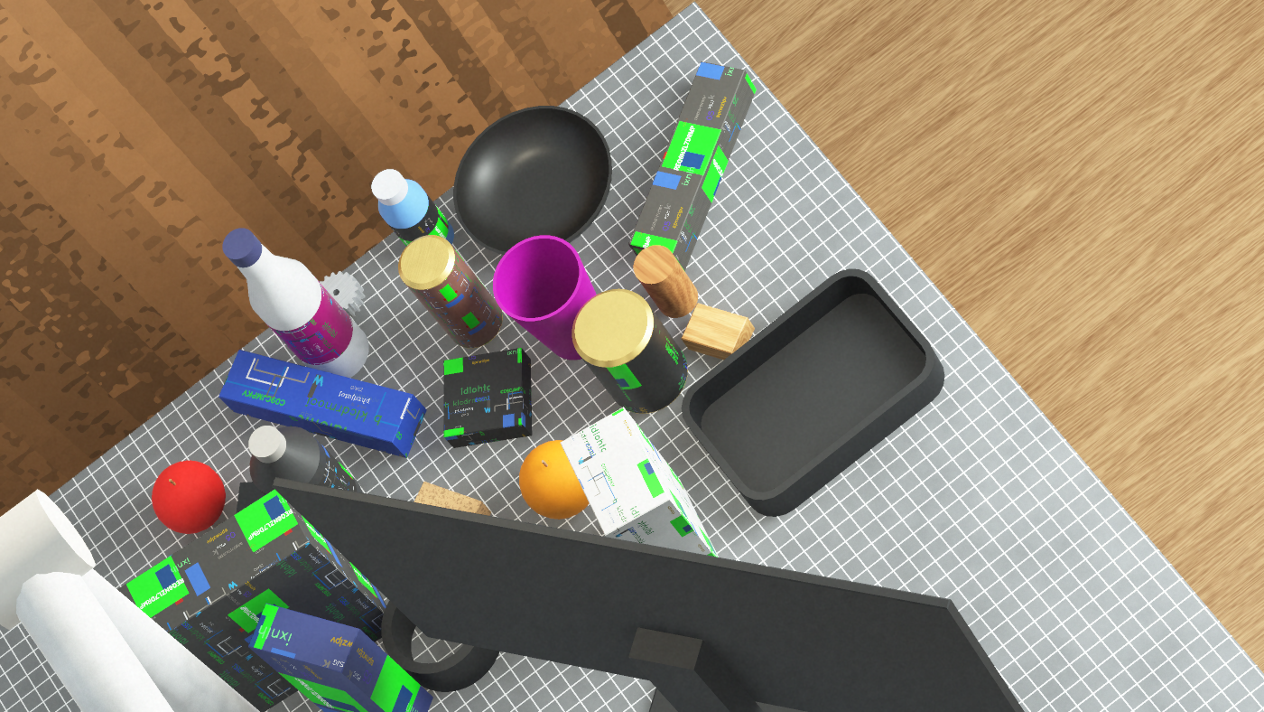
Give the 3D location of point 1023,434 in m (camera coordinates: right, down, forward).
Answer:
(0.333, 0.066, 3.102)

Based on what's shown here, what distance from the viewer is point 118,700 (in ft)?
8.250

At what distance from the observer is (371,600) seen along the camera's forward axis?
3.159m

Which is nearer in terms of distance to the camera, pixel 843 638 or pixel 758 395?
pixel 843 638

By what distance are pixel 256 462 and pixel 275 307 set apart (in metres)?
0.138

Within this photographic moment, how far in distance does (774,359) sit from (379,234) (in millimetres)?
774

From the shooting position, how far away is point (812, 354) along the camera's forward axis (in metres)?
3.192

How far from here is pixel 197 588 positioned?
3.048 meters

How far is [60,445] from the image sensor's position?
381.1 cm

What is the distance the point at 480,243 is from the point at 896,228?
89.6 cm

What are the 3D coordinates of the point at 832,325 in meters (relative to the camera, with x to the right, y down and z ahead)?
(0.176, -0.027, 3.197)

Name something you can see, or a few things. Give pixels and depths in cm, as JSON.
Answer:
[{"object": "tray", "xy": [813, 392], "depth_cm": 317.6}]

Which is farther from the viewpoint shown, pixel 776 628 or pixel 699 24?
pixel 699 24

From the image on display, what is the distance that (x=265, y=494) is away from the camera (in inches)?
125.67

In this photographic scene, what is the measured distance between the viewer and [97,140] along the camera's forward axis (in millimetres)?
3496

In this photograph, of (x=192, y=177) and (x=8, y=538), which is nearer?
(x=8, y=538)

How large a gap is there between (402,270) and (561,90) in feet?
2.277

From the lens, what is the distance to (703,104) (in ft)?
10.792
